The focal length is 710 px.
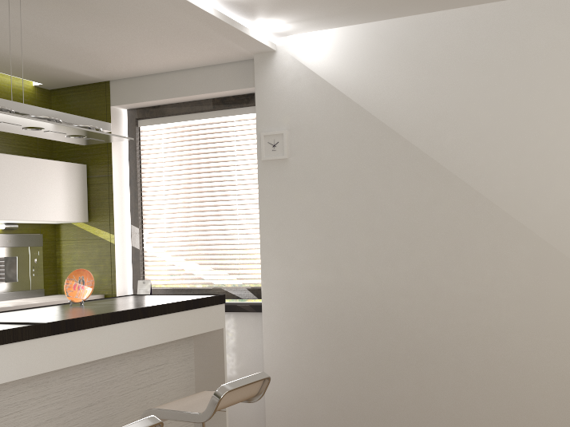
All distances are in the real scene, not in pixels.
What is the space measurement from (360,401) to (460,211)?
4.30ft

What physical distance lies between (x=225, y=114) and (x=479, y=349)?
238 cm

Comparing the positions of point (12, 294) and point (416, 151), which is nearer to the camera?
point (416, 151)

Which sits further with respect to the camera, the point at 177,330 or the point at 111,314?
the point at 177,330

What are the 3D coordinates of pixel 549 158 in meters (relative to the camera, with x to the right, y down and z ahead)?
(1.46, -0.30, 3.92)

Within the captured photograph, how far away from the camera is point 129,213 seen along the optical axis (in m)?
5.43

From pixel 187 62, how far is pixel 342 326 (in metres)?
2.05

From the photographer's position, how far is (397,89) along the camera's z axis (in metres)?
4.28

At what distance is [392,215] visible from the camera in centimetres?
427

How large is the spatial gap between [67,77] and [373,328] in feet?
9.26

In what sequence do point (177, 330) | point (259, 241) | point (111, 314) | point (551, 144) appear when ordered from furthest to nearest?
1. point (259, 241)
2. point (551, 144)
3. point (177, 330)
4. point (111, 314)

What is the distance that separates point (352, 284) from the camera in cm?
436

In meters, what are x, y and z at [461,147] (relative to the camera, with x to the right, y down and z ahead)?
(1.02, -0.38, 4.12)

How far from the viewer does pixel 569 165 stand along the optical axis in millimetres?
3876

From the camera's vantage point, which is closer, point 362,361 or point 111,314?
point 111,314

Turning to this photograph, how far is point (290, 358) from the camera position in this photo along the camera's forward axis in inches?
178

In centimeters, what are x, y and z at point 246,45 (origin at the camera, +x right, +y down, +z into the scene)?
(-24, -105, 447)

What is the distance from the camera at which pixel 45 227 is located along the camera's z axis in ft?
17.6

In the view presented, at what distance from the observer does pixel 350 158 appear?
14.4 feet

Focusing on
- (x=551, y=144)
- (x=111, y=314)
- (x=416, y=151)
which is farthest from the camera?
(x=416, y=151)

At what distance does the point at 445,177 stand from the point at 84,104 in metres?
2.81

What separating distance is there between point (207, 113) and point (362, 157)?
4.46ft

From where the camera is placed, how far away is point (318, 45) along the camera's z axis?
4498mm
